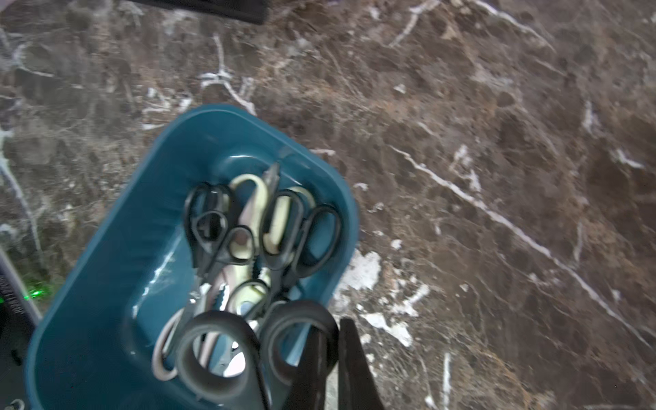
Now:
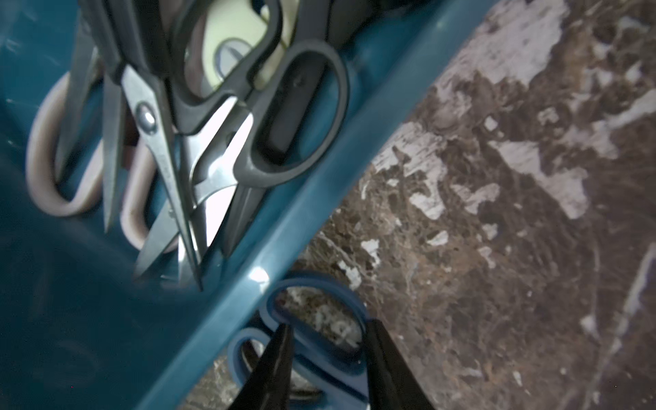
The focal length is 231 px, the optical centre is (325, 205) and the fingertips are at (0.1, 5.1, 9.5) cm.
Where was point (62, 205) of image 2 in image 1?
[164, 376]
